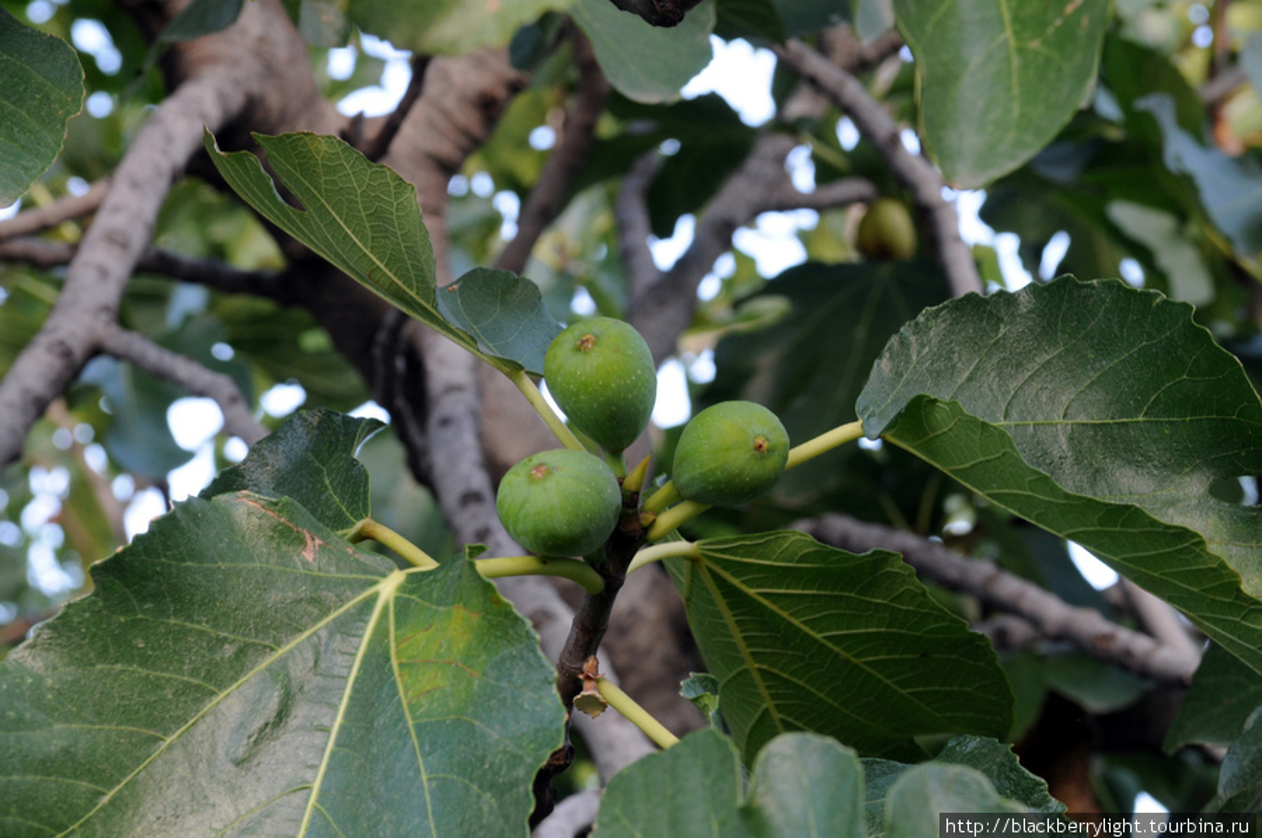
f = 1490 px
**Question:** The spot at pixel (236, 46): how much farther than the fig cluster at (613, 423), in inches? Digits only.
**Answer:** 17.3

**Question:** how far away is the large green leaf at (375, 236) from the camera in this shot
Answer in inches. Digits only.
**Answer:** 18.0

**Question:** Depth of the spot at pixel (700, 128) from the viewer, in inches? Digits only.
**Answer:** 41.2

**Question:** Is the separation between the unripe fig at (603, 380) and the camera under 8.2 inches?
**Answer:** No

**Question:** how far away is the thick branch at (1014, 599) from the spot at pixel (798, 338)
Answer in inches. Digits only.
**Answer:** 11.4

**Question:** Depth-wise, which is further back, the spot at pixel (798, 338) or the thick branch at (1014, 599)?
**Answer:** spot at pixel (798, 338)

